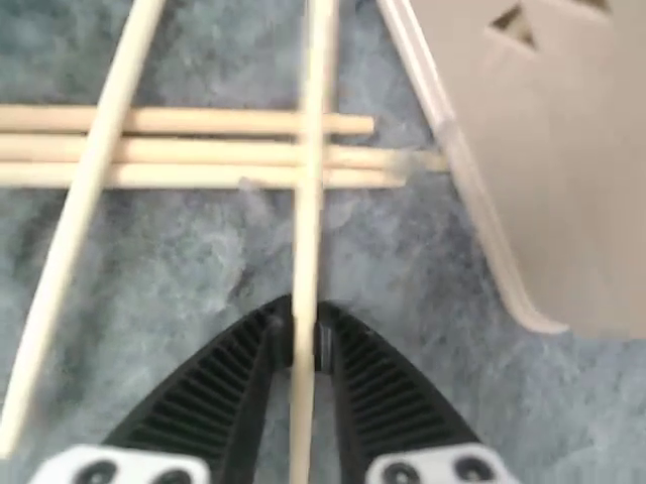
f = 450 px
Do you think the spot at pixel (394, 153) or the spot at pixel (51, 149) is closer to the camera? spot at pixel (51, 149)
depth from camera for the spot at pixel (34, 274)
Report lengths in cm. Number only. 10.3
I want to know how far the spot at pixel (25, 183) is from the camera. Report lengths in cm. Number only. 9.8
How far is the spot at pixel (51, 149) away from the spot at pixel (39, 210) (cm)? Number only. 1.4
Work out how far the spot at pixel (39, 210) is from the camera's viewpoint. Report lengths in cm. Number only. 10.3
